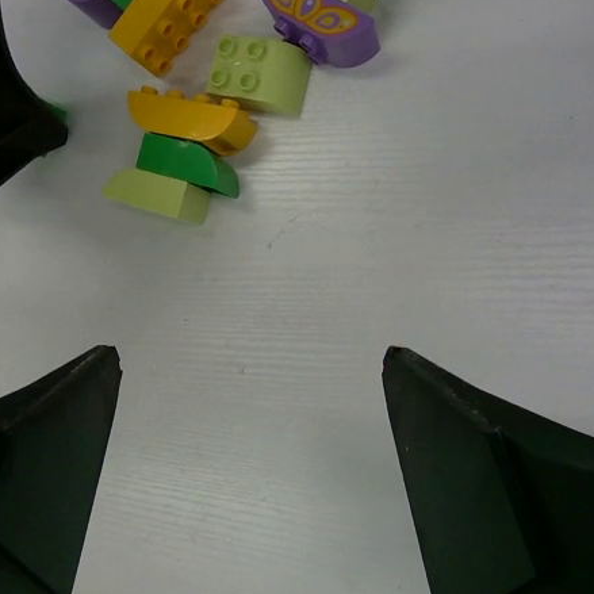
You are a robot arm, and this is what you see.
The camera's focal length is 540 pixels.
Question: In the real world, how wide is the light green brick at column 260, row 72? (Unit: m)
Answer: 0.049 metres

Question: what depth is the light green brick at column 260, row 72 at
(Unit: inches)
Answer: 10.4 inches

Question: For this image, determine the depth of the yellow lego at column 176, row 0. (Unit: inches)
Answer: 10.7 inches

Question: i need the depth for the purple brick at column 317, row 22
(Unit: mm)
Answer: 244 millimetres

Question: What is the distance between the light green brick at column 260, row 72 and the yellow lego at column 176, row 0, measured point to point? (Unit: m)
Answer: 0.059 metres

